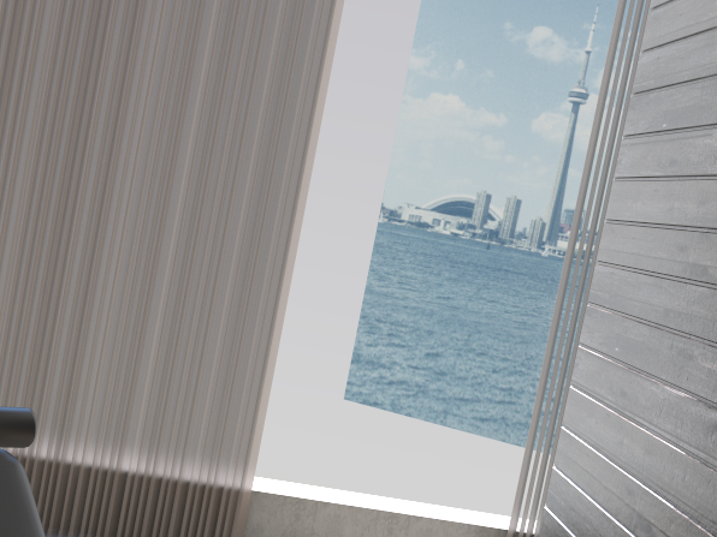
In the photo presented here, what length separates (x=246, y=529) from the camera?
12.1 ft

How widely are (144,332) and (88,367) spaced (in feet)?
0.71

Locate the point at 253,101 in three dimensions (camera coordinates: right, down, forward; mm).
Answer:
(-344, -546, 3502)

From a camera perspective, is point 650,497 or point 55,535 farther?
point 55,535

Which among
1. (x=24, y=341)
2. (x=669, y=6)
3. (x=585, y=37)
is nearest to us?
(x=669, y=6)

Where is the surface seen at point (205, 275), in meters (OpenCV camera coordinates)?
(-0.51, 0.02, 3.53)

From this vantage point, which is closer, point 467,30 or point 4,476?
point 4,476

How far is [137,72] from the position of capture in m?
3.47

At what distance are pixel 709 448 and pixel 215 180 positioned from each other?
1.87m

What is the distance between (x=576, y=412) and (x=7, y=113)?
6.58 feet

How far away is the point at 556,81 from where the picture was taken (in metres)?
32.8

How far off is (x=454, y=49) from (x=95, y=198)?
1243 inches

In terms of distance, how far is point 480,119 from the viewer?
3368cm

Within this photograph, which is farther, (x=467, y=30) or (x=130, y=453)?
(x=467, y=30)

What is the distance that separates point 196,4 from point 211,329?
3.48 ft

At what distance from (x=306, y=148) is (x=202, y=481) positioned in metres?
1.17

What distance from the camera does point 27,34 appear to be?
3396 millimetres

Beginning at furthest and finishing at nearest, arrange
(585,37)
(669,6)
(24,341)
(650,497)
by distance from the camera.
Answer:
(585,37)
(24,341)
(669,6)
(650,497)

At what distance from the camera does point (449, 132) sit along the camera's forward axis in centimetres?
3407

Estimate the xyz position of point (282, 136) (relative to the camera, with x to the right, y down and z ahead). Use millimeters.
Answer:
(-251, -434, 3515)

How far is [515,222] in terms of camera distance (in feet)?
109

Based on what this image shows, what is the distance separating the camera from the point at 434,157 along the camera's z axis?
112 feet

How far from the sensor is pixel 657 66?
9.87 feet
